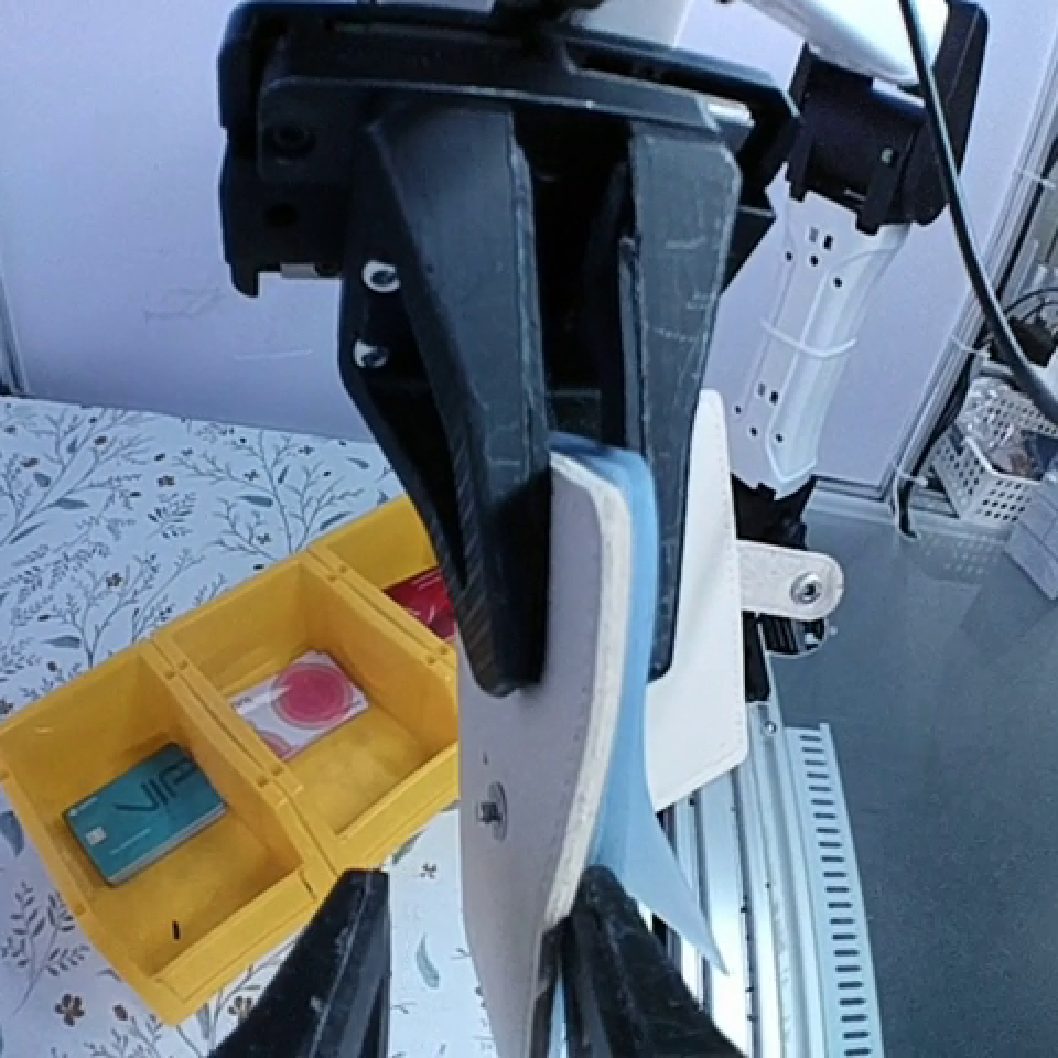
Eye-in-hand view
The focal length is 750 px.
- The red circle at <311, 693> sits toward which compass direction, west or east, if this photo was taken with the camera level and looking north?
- west
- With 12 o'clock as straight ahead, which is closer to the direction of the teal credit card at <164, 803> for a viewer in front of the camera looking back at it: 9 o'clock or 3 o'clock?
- 3 o'clock
